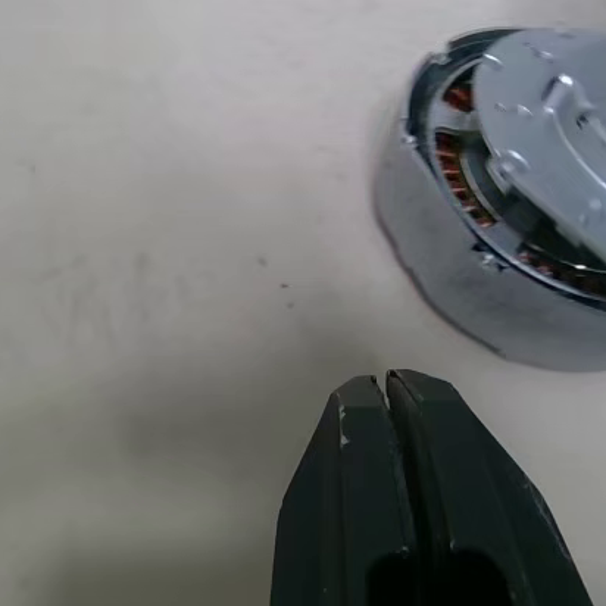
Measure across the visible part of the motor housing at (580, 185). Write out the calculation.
Physical size ≈ 8.5 cm
Edges: (580, 30), (580, 371)
Apparent size = 371 − 30 = 341 px
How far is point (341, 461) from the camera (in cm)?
7.1
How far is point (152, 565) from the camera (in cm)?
9.7
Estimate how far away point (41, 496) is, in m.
0.100
